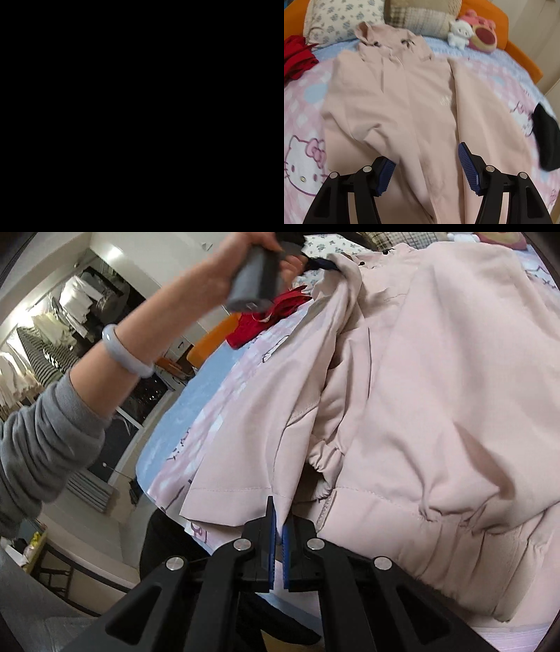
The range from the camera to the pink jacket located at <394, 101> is 22.6 centimeters.
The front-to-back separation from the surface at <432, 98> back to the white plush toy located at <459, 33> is 26.5 centimeters.
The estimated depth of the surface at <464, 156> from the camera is 9.6 centimeters.
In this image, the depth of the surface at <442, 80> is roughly 29.1 centimeters.
